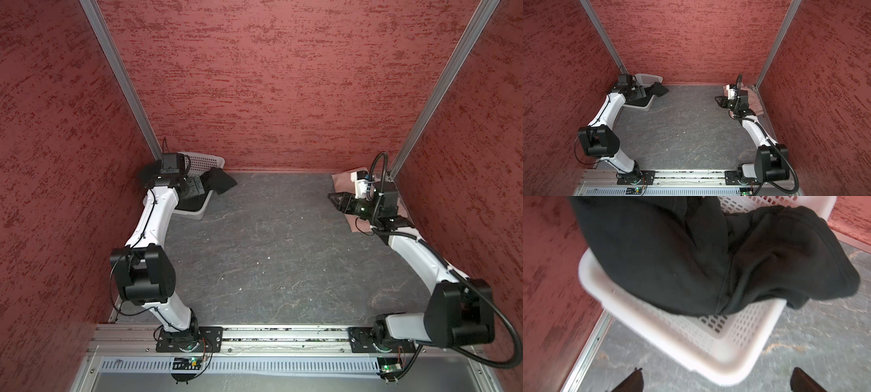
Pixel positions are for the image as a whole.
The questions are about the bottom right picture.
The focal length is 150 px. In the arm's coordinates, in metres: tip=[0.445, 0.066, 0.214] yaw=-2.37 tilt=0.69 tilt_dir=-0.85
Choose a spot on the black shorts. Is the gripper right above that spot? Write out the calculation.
Black shorts: at (667, 251)
Going straight down, the gripper lands at: (711, 349)
Error right in the image ~ -0.063 m
Error up in the image ~ 0.126 m
Image right, in the arm's axes = (cos(yaw), sin(yaw)) = (cos(-2.37), sin(-2.37)) = (-0.717, -0.697)
Image up, in the arm's axes = (-sin(yaw), cos(yaw)) = (0.697, -0.717)
Move = error right * image right + error up * image up = -0.063 * (-0.717, -0.697) + 0.126 * (0.697, -0.717) = (0.133, -0.046) m
Goal = tip + move = (0.445, 0.066) + (0.133, -0.046) = (0.578, 0.020) m
Distance to move = sqrt(0.133**2 + (-0.046)**2) = 0.141 m
Lined up (within 0.02 m)? 0.141 >= 0.02, so no
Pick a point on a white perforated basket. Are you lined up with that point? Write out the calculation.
White perforated basket: at (738, 368)
Going straight down, the gripper lands at: (711, 349)
Error right in the image ~ 0.034 m
Error up in the image ~ -0.018 m
Image right, in the arm's axes = (cos(yaw), sin(yaw)) = (cos(-2.37), sin(-2.37)) = (-0.717, -0.697)
Image up, in the arm's axes = (-sin(yaw), cos(yaw)) = (0.697, -0.717)
Move = error right * image right + error up * image up = 0.034 * (-0.717, -0.697) + (-0.018) * (0.697, -0.717) = (-0.037, -0.011) m
Goal = tip + move = (0.445, 0.066) + (-0.037, -0.011) = (0.408, 0.055) m
Distance to move = sqrt((-0.037)**2 + (-0.011)**2) = 0.039 m
Lined up (within 0.02 m)? 0.039 >= 0.02, so no
